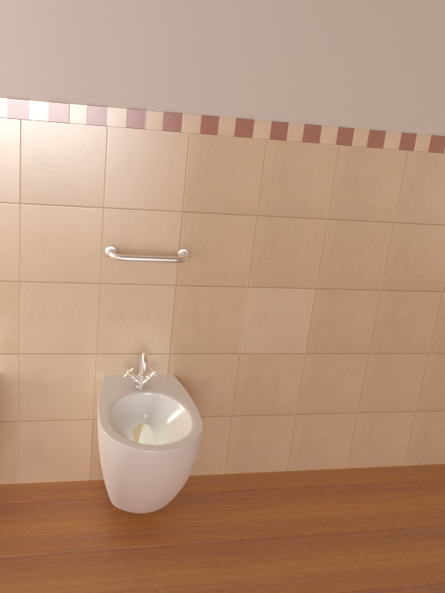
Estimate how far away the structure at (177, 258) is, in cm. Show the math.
Endpoints: (104, 253), (188, 256)
Physical span ≈ 28.5 cm
Span in the image = √((188 - 104)² + (256 - 253)²) = 84 px
Focal length ≈ 690 px
Depth = focal length · physical span / span in the image = 690 · 28.5 / 84 = 234.1 cm
